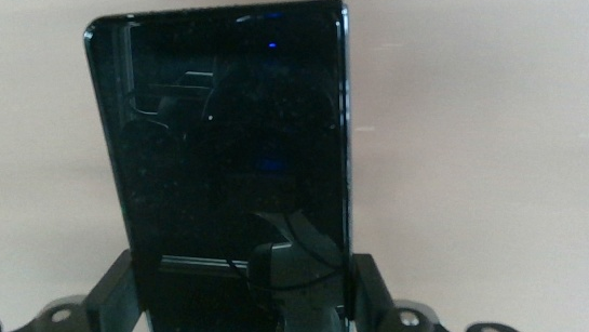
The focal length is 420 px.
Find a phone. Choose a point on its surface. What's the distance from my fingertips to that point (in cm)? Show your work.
Where the fingertips would meet: pixel (251, 267), depth: about 16.4 cm
Phone: pixel (223, 100), depth: about 11.4 cm
Forward = object depth - fingertip depth = 11.4 - 16.4 = -5.0 cm
Right of the fingertips: about -0.4 cm
Down from the fingertips: about -6.4 cm
Straight-line distance = sqrt(forward^2 + right^2 + down^2) = sqrt((-5.0)^2 + (-0.4)^2 + (-6.4)^2) = 8.1 cm
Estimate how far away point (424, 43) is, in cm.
19.4
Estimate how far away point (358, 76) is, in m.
0.200
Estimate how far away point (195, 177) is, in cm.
12.2
